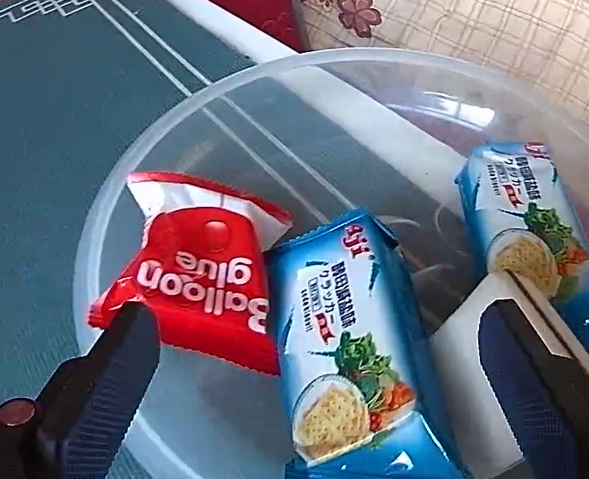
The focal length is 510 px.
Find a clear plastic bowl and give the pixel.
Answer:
(237, 111)

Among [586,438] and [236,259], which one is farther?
[236,259]

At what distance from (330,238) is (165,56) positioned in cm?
19.5

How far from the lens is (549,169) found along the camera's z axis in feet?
0.646

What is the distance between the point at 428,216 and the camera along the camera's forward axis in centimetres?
21.8

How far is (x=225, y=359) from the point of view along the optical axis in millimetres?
163

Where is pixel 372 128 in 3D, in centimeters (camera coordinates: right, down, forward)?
(4.0, -5.6, 25.3)

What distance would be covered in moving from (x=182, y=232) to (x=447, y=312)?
0.102 meters

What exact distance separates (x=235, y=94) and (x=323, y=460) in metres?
0.166

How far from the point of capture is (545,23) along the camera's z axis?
2.284ft

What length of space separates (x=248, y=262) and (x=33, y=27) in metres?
0.311

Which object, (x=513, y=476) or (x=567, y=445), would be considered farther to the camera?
(x=513, y=476)

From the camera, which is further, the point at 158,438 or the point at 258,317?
the point at 258,317

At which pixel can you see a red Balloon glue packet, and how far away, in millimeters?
(196, 276), 166 millimeters

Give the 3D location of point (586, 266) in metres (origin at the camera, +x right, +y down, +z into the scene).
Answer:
(0.108, 0.013, 0.168)

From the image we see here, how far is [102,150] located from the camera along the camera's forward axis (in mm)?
255

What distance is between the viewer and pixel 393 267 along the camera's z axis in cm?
16.8

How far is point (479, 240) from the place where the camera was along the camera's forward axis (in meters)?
0.186

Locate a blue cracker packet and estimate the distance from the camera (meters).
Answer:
(361, 359), 0.149 meters

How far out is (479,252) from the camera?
0.187m
